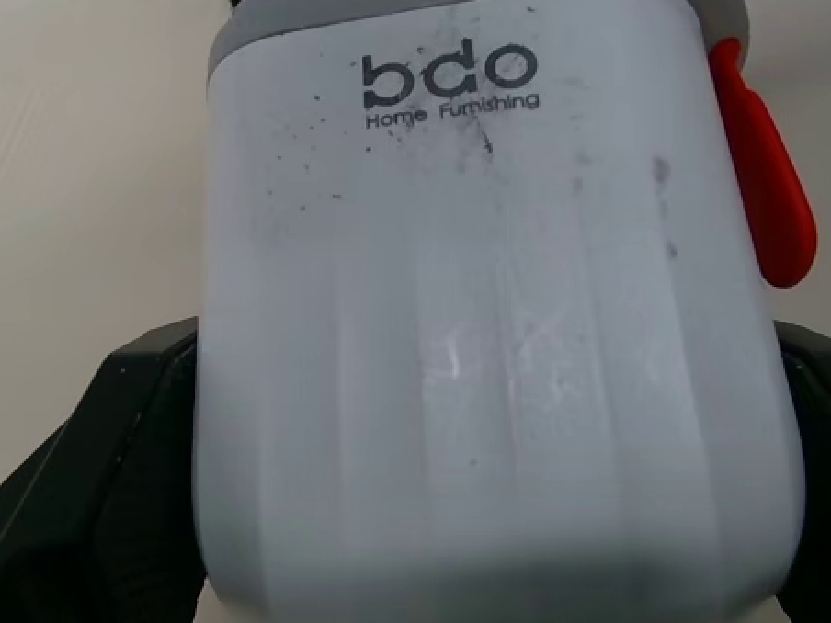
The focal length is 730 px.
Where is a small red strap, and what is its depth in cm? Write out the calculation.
Pixel: (780, 214)
Edges: (736, 41), (797, 284)
Span in the image = sqrt((797 - 736)^2 + (284 - 41)^2) = 251 px
Actual span ≈ 3.2 cm
Depth = focal length * actual span / span in the image = 730 * 3.2 / 251 = 9.3 cm
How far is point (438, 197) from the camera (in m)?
0.074
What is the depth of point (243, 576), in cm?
6.7
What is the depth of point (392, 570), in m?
0.063
